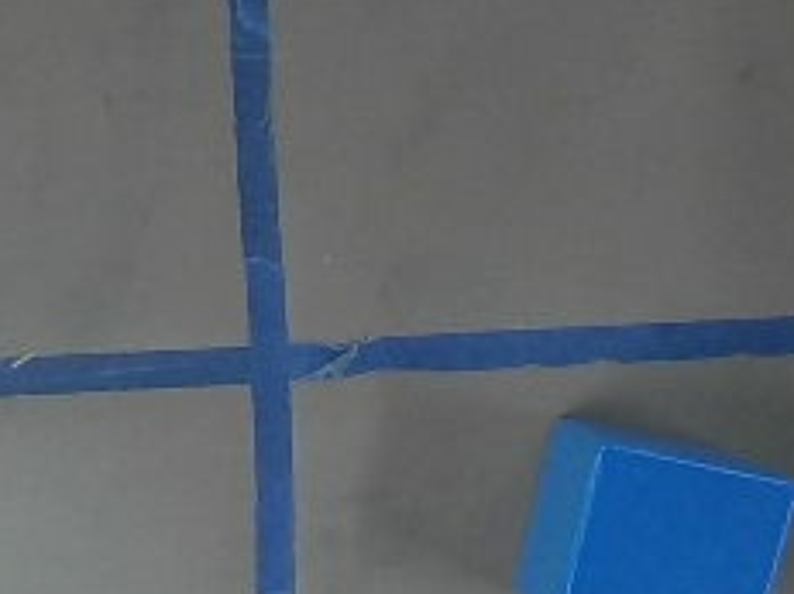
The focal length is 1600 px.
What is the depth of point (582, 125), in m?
0.403
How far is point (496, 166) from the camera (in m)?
0.404
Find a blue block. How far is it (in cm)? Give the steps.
Pixel: (661, 547)
Edges: (530, 519), (776, 585)
Size in the image = √((776 - 530)² + (585 - 519)²) = 255 px
Physical size ≈ 6.3 cm
Depth = focal length × physical size / size in the image = 1600 × 6.3 / 255 = 39.5 cm
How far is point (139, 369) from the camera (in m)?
0.412
